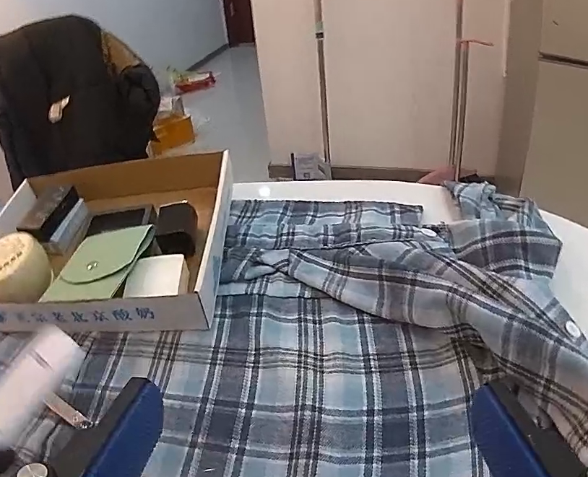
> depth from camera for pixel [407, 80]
60.4 in
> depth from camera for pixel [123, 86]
54.0 in
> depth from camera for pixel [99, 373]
11.0 in
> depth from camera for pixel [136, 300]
11.2 in
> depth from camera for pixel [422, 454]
8.4 in
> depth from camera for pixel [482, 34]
53.1 in
